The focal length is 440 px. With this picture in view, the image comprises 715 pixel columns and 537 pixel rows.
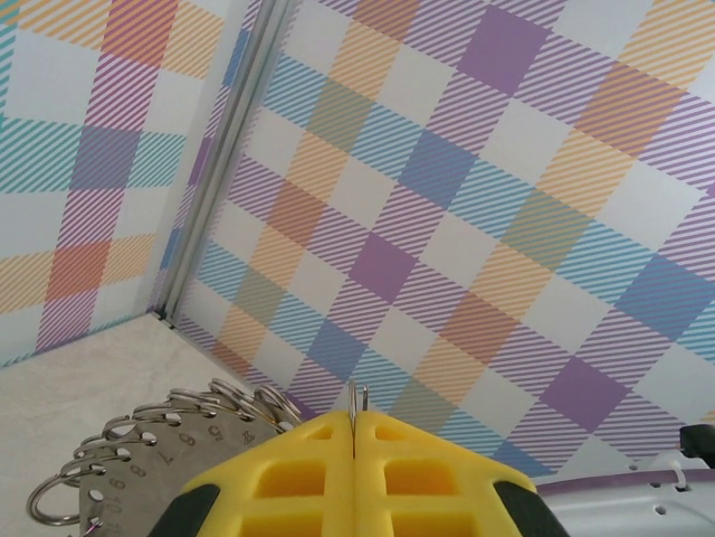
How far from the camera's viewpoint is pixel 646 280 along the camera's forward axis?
0.578 meters

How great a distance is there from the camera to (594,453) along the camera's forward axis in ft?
2.133

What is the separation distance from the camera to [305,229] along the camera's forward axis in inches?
29.52

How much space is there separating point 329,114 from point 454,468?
26.88 inches

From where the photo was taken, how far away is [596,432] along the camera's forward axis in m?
0.643

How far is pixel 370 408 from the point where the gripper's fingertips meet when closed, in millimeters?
715

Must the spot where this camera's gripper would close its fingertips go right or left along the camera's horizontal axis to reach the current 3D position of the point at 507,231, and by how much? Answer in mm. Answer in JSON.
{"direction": "right", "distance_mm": 224}

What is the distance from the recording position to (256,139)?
747 millimetres

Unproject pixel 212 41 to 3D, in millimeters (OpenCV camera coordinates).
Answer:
(-197, -325, 621)

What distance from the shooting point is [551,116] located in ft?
1.896

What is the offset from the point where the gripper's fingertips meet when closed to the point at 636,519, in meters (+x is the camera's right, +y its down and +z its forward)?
(0.175, 0.119, 0.175)

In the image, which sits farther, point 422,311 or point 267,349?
point 267,349

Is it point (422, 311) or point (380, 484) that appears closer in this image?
point (380, 484)

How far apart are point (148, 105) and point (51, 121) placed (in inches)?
5.09

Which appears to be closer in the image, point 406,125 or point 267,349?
point 406,125

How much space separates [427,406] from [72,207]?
1.988ft

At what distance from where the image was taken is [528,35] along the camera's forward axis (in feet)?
1.859

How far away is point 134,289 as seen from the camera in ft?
2.557

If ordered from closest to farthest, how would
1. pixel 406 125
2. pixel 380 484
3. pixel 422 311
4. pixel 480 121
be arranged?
pixel 380 484 → pixel 480 121 → pixel 406 125 → pixel 422 311

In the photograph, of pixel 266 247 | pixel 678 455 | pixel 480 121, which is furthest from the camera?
pixel 266 247

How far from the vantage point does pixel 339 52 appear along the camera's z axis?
66.4 cm

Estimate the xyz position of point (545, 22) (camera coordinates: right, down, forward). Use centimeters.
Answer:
(24.9, -31.6, 55.6)

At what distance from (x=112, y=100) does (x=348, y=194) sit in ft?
1.141

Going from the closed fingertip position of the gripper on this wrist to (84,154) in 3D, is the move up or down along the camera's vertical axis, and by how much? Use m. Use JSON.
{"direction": "up", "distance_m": 0.178}

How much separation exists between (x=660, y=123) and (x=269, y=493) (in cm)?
64.7

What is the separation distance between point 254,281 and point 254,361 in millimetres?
162

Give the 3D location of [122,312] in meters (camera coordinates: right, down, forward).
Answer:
(-0.411, 0.077, 0.783)
